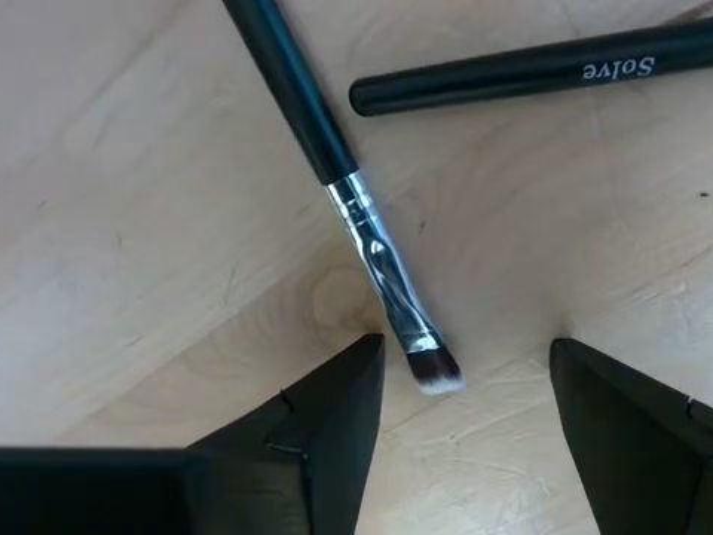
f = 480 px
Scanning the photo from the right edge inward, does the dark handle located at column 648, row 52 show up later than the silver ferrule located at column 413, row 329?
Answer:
no
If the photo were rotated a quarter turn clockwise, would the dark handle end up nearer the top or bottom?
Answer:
bottom
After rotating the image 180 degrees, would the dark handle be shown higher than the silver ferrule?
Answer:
no
